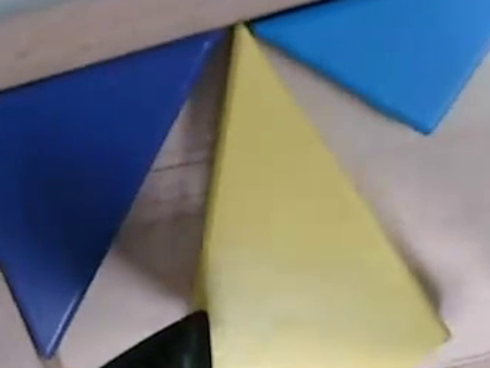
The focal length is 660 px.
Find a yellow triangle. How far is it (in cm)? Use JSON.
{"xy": [319, 308], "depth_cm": 13.2}
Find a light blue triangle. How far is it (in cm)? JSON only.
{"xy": [404, 43], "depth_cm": 11.2}
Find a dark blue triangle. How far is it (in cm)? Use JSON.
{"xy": [52, 154], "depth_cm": 11.9}
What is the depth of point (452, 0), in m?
0.109
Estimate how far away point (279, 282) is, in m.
0.129
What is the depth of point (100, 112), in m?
0.117
